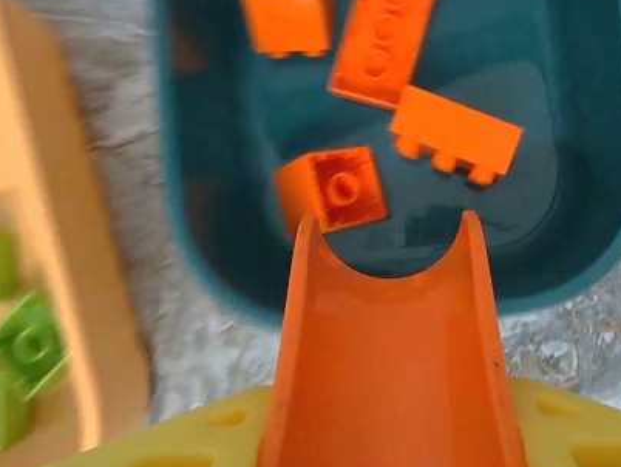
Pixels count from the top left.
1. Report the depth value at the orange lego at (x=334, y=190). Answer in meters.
0.245
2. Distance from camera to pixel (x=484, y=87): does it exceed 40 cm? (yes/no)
no
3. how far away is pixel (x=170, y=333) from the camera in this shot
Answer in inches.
11.2
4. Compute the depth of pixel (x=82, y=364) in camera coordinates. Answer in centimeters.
22.2
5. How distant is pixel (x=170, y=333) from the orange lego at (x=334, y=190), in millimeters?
103
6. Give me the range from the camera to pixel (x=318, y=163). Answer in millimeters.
241
